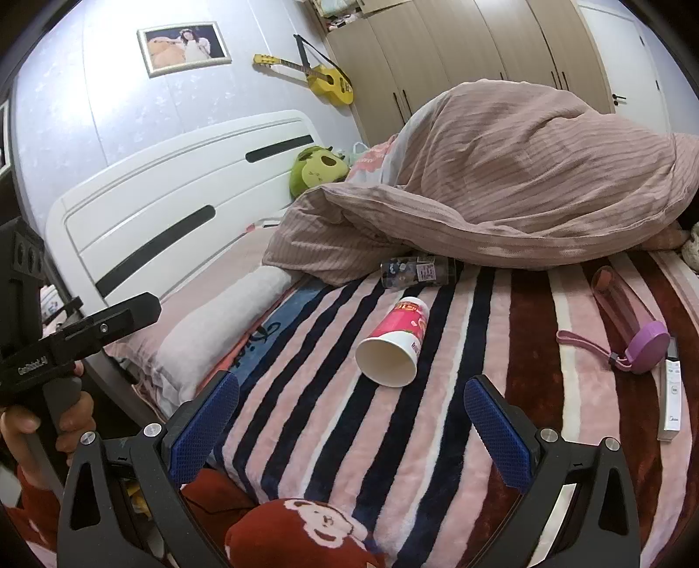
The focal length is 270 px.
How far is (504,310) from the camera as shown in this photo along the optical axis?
36.9 centimetres

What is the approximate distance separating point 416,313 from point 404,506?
0.835ft

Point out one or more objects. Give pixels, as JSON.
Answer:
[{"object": "white remote", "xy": [671, 398]}]

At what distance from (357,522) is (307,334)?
0.340 metres

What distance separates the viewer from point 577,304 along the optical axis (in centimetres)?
30.7

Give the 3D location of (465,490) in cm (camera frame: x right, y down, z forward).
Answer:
(11.4, 19.2, 19.7)

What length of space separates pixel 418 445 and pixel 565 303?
1.013 feet

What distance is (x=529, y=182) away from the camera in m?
0.351

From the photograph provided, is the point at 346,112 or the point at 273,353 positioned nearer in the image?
the point at 273,353

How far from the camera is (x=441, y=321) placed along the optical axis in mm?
413

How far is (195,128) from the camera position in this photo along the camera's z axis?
886 mm

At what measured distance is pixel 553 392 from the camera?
9.02 inches

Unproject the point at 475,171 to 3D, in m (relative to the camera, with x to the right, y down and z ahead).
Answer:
(0.242, -0.241, 0.437)

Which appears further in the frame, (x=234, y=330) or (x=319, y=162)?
(x=319, y=162)

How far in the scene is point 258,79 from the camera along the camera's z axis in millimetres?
1110

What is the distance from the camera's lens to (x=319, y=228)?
585 millimetres

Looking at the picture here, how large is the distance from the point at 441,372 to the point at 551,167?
38.2cm
